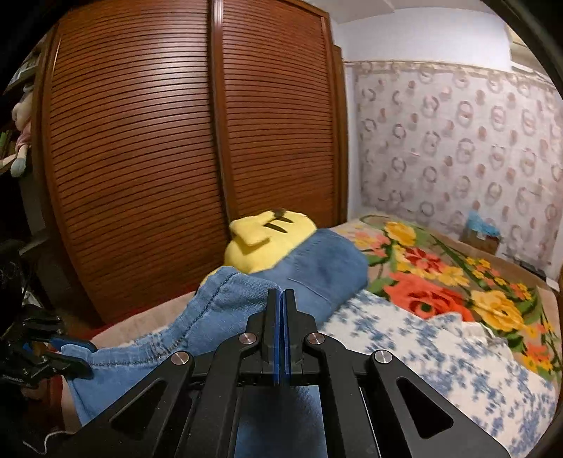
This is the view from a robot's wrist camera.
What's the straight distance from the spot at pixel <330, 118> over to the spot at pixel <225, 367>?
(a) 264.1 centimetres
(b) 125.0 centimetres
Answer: (b)
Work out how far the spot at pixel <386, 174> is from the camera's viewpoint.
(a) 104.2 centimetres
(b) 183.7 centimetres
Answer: (b)
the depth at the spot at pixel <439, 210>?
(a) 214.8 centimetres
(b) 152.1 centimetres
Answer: (b)
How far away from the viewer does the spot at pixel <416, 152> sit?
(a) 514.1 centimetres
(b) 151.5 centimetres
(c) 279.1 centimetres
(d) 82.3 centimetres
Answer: (b)
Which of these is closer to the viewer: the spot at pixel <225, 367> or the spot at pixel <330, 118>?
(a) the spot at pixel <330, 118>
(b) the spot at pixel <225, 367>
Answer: (b)
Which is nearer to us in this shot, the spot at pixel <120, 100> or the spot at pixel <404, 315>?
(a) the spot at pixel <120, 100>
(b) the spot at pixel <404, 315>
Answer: (b)
